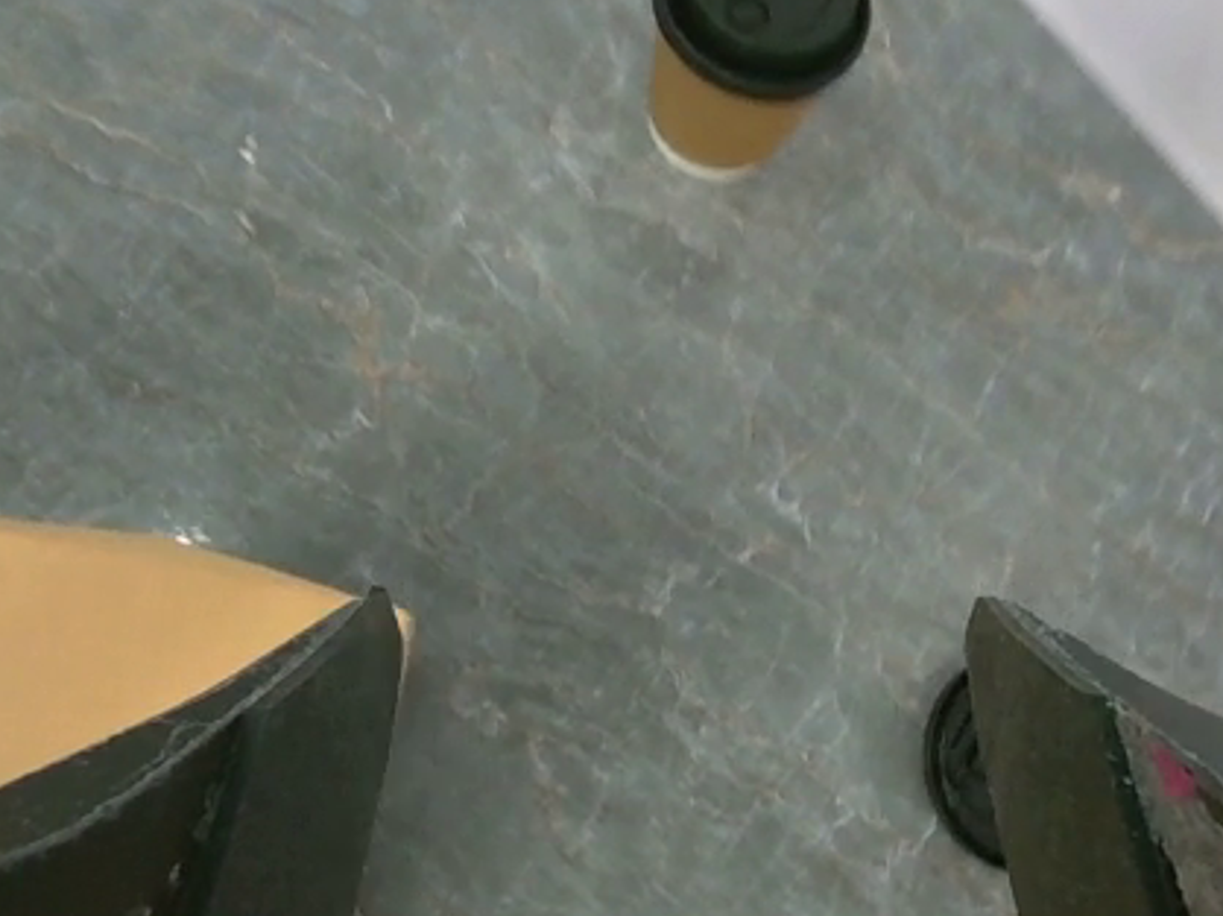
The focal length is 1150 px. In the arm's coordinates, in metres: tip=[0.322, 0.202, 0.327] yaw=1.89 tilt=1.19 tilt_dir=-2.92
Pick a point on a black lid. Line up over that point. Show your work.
Black lid: at (765, 7)
Going straight down, the gripper lands at: (500, 770)
Gap right in the image ~ 0.081 m
Gap up in the image ~ 0.282 m
Image right, in the arm's axes = (cos(yaw), sin(yaw)) = (cos(1.89), sin(1.89)) = (-0.314, 0.949)
Image up, in the arm's axes = (-sin(yaw), cos(yaw)) = (-0.949, -0.314)
Move = gap right * image right + gap up * image up = 0.081 * (-0.314, 0.949) + 0.282 * (-0.949, -0.314) = (-0.293, -0.012) m
Goal = tip + move = (0.322, 0.202) + (-0.293, -0.012) = (0.029, 0.190) m
Distance to move = sqrt((-0.293)**2 + (-0.012)**2) = 0.293 m
Already lined up (within 0.02 m)? 0.293 >= 0.02, so no
